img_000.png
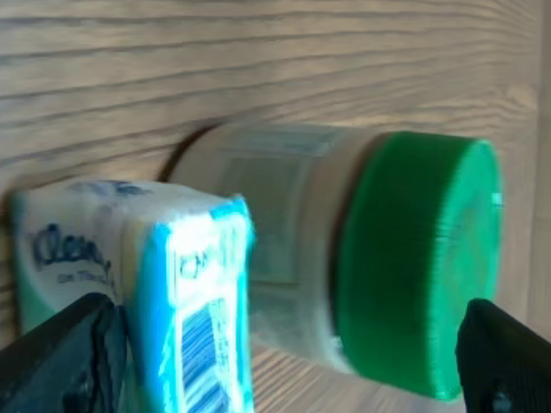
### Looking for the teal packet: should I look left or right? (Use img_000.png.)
left

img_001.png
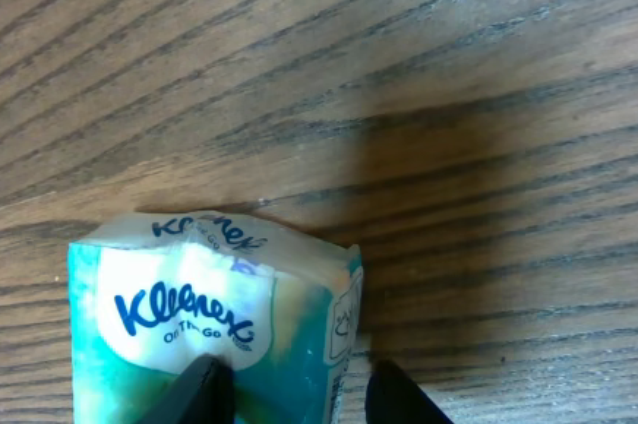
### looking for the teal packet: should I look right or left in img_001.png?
left

